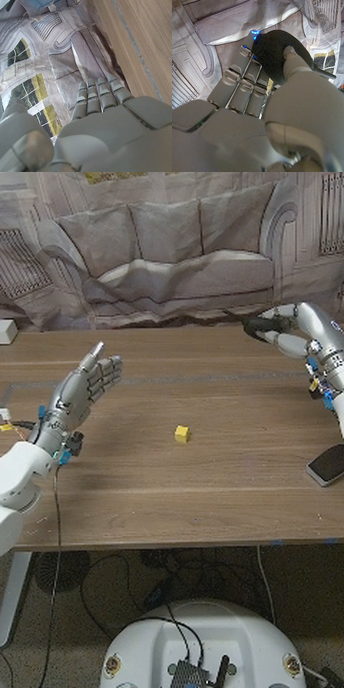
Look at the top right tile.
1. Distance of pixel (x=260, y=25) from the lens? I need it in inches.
It's about 19 inches away.
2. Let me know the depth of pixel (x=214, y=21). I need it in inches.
It's 16 inches away.
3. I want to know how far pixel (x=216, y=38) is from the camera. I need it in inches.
I'd say 17 inches.
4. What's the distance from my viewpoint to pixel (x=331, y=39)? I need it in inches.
About 28 inches from the camera.
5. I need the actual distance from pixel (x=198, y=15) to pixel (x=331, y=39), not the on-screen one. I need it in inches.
I get 30 inches.
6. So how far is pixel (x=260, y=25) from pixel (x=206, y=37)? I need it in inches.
Somewhere around 9 inches.
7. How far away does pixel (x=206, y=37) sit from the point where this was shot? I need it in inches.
Around 16 inches.
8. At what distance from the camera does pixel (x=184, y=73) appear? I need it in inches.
About 16 inches.
